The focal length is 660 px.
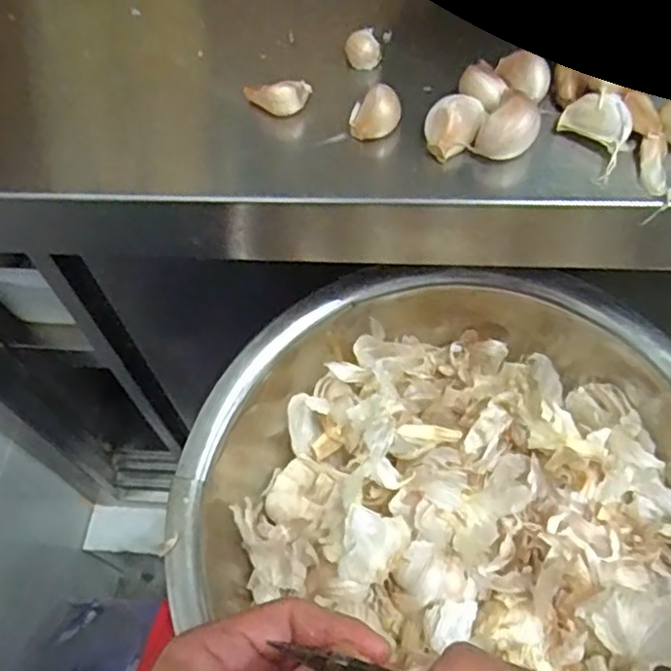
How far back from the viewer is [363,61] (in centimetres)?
34.6

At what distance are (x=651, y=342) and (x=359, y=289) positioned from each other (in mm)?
179

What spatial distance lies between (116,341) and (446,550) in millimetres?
325

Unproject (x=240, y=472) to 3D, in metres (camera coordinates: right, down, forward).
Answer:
(-0.061, 0.088, 0.426)

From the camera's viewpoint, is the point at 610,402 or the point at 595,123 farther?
the point at 610,402

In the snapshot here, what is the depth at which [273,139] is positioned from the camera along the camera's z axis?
0.351 metres

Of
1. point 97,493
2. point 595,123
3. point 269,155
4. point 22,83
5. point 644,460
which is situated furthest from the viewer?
point 97,493

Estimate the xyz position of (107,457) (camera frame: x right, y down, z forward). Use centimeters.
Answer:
(-29.9, 16.0, 86.8)

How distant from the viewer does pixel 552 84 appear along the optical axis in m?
0.323

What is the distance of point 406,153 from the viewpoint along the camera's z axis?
336 mm

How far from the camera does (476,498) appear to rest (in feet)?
1.323

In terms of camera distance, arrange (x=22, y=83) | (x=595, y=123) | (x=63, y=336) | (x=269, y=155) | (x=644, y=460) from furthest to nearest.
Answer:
(x=63, y=336) → (x=22, y=83) → (x=644, y=460) → (x=269, y=155) → (x=595, y=123)

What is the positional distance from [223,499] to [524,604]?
18.9 cm

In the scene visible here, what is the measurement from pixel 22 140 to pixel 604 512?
0.467m

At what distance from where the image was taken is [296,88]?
328 mm

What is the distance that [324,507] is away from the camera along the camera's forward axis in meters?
0.420

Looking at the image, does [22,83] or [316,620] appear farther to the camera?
[22,83]

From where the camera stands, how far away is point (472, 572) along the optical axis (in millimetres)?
389

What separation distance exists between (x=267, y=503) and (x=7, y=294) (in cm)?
34.5

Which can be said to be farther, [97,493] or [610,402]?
[97,493]

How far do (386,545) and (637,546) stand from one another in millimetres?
146

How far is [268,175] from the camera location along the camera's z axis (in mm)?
361

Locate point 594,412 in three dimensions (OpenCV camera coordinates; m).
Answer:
(0.165, 0.049, 0.422)
